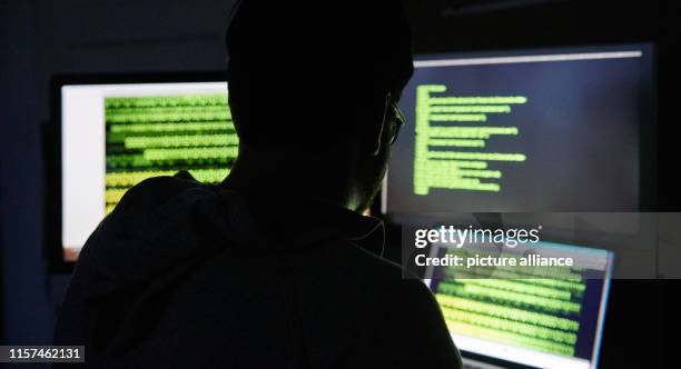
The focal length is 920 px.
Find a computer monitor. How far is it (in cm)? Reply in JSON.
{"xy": [524, 131], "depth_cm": 175.2}
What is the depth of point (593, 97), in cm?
168.3
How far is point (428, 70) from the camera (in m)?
1.86
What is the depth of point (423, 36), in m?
1.93
